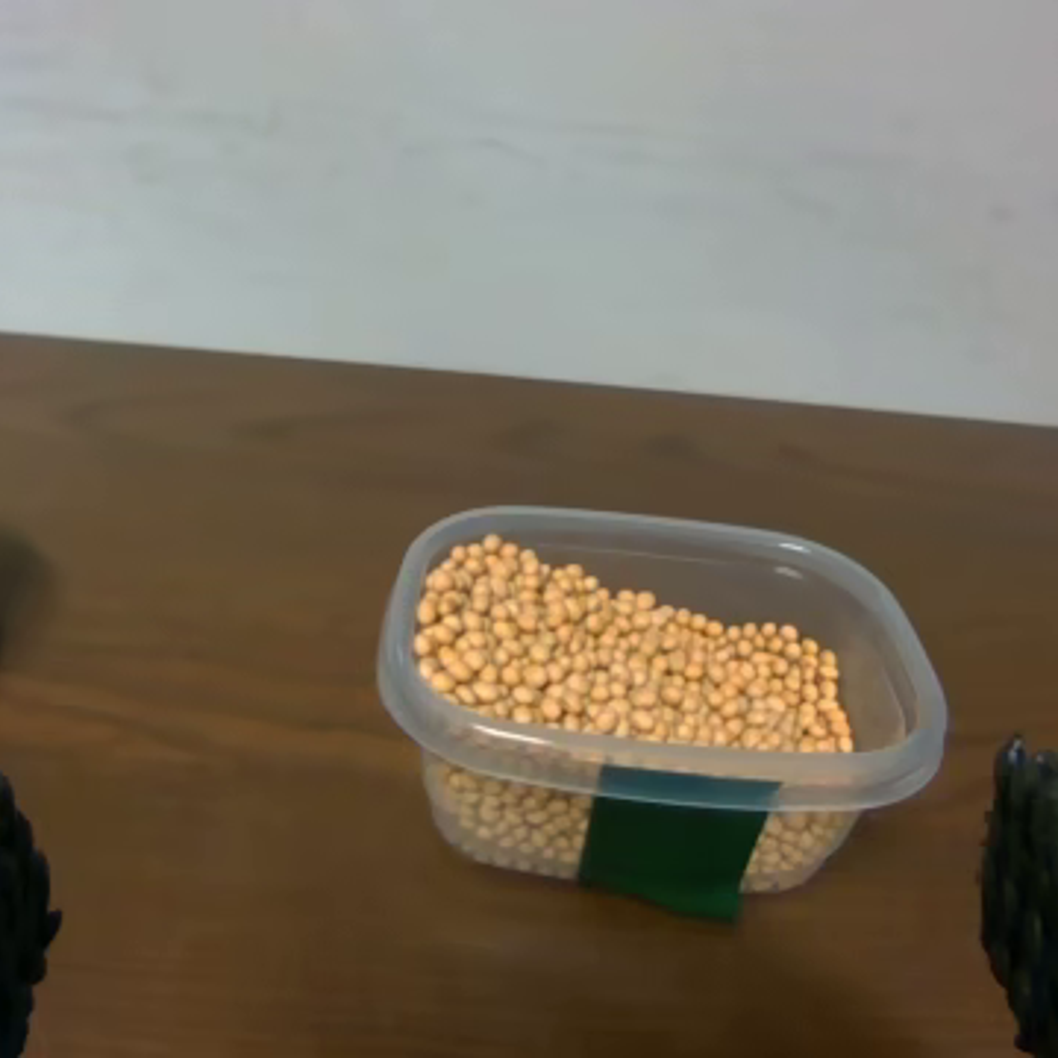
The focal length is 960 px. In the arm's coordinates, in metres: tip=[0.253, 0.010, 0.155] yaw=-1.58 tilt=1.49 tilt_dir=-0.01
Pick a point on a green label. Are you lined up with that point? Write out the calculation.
Green label: pixel (674, 847)
Going straight down, the gripper lands: below the picture
Error right in the picture ~ 0.061 m
Error up in the picture ~ 0.124 m
Picture right, in the arm's axes = (cos(yaw), sin(yaw)) = (cos(-1.58), sin(-1.58)) = (-0.009, -1.000)
Picture up, in the arm's axes = (-sin(yaw), cos(yaw)) = (1.000, -0.009)
Move = error right * picture right + error up * picture up = 0.061 * (-0.009, -1.000) + 0.124 * (1.000, -0.009) = (0.123, -0.062) m
Goal = tip + move = (0.253, 0.010) + (0.123, -0.062) = (0.376, -0.052) m
Distance to move = sqrt(0.123**2 + (-0.062)**2) = 0.138 m
Lined up (within 0.02 m)? 0.138 >= 0.02, so no
